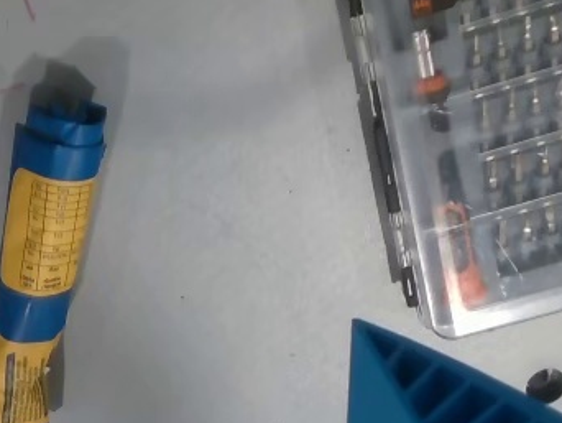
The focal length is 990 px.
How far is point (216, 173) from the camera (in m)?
0.412
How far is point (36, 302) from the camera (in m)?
0.397
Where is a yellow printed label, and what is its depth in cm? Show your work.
Pixel: (46, 223)
Edge pixels: (36, 294), (53, 180)
Size in pixels = sqrt((53 - 36)**2 + (294 - 180)**2) = 115 px
Actual size ~ 4.7 cm
Depth = focal length * actual size / size in pixels = 990 * 4.7 / 115 = 40.5 cm
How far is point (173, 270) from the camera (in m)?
0.431
